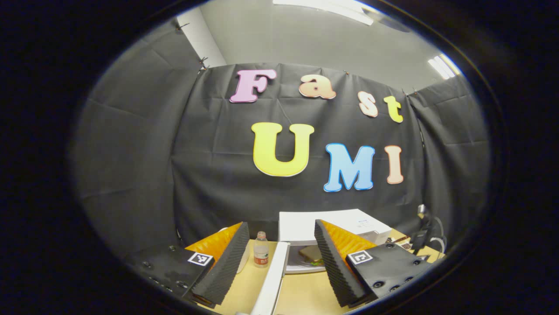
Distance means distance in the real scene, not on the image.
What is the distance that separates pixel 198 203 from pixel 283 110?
0.801 meters

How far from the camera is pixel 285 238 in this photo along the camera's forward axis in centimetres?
37.6

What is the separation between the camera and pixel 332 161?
753 mm

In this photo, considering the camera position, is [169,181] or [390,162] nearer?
[169,181]

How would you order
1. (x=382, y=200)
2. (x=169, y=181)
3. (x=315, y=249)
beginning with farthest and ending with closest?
(x=382, y=200), (x=169, y=181), (x=315, y=249)

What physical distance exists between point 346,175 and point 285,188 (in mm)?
366

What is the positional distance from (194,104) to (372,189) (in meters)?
1.342

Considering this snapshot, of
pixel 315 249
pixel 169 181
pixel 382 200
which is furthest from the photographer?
pixel 382 200

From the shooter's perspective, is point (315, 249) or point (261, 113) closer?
point (315, 249)

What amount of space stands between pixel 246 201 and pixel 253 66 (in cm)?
106.5

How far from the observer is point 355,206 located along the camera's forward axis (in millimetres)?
740

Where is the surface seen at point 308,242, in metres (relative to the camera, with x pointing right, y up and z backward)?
(0.086, -0.288, -0.360)

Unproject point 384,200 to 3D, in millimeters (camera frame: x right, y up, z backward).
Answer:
(732, -319, -737)

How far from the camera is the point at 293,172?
73.2 centimetres

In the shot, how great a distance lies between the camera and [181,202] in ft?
2.202

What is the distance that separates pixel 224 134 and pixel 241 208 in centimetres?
47.1

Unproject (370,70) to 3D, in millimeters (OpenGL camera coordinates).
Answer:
(1544, 1749, -1529)

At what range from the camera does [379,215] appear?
724 mm

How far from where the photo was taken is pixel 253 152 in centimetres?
73.2

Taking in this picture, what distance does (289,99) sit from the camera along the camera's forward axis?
0.793 meters

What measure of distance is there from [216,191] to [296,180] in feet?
1.446

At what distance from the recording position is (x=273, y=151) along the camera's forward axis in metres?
0.739
